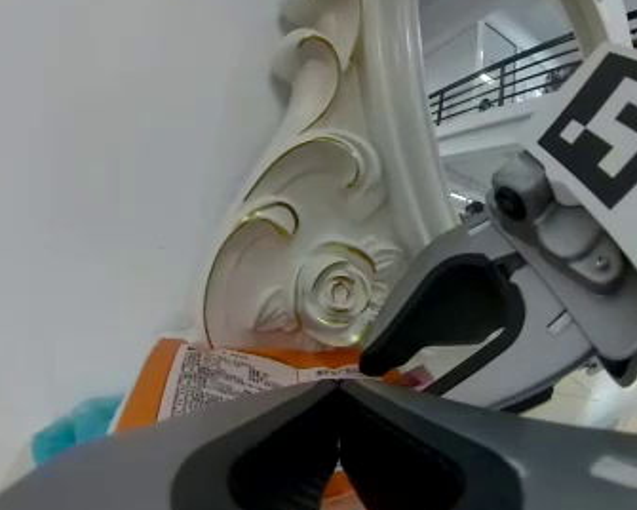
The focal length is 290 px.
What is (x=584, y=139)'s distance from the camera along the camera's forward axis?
0.07m

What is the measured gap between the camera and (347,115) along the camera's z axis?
17.9cm

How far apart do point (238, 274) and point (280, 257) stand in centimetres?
2.7

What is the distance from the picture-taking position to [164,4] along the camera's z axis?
0.14 m

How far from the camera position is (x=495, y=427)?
0.200ft

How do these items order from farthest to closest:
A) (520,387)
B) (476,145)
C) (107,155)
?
(476,145) > (107,155) > (520,387)

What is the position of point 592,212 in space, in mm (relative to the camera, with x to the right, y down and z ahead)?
(87, -13, 69)

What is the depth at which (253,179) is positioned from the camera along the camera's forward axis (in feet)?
0.55

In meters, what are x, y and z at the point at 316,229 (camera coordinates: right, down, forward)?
(-0.001, -0.017, 0.186)

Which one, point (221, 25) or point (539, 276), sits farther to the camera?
point (221, 25)

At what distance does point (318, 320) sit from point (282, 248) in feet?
0.16

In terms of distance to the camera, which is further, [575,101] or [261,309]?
[261,309]

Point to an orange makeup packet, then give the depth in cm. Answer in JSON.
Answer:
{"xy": [238, 381], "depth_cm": 13.2}

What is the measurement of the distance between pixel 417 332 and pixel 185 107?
0.622 feet

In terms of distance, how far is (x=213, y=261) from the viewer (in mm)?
166

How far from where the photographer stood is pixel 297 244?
0.18 metres

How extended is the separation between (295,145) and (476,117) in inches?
162.87

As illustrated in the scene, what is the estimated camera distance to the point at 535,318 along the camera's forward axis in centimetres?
9.6
